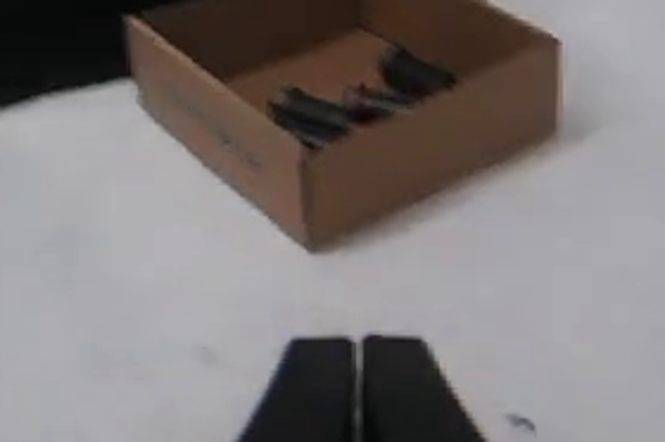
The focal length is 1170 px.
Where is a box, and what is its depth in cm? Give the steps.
Position in the image: (438, 141)
Edges: (184, 146), (543, 28)
Span in pixels = sqrt((543 - 184)**2 + (146 - 28)**2) = 378 px
Actual span ~ 17.5 cm
Depth = focal length * actual span / span in pixels = 1170 * 17.5 / 378 = 54.2 cm
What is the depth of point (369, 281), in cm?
47.1
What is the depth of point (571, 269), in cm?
47.4
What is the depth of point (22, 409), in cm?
41.7
